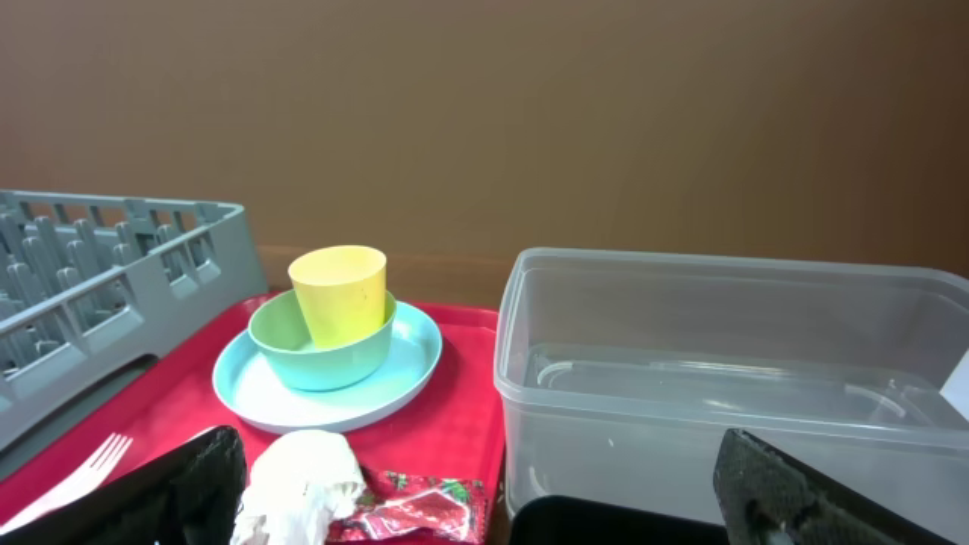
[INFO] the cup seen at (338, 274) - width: 69 mm
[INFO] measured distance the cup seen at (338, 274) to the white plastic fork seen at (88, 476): 204 mm
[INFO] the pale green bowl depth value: 361 mm
